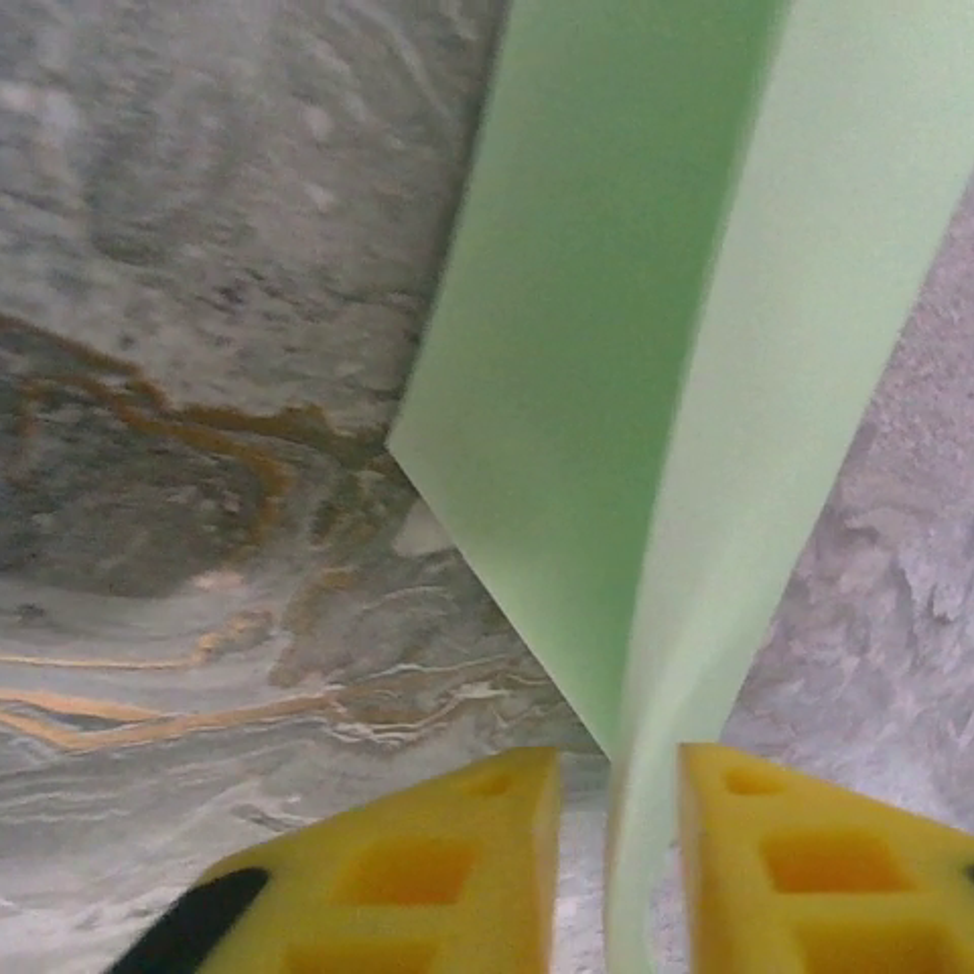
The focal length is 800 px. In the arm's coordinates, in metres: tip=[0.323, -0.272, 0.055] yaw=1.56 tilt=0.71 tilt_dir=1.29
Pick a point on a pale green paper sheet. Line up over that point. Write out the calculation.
Pale green paper sheet: at (703, 126)
Where the gripper would land: (443, 605)
Gap right in the image ≈ 0.022 m
Gap up in the image ≈ 0.067 m
Image right, in the arm's axes = (cos(yaw), sin(yaw)) = (cos(1.56), sin(1.56)) = (0.011, 1.000)
Image up, in the arm's axes = (-sin(yaw), cos(yaw)) = (-1.000, 0.011)
Move = gap right * image right + gap up * image up = 0.022 * (0.011, 1.000) + 0.067 * (-1.000, 0.011) = (-0.067, 0.023) m
Goal = tip + move = (0.323, -0.272) + (-0.067, 0.023) = (0.256, -0.249) m
Length of the move = sqrt((-0.067)^2 + 0.023^2) = 0.071 m
Already lined up (within 0.02 m)? 0.071 >= 0.02, so no
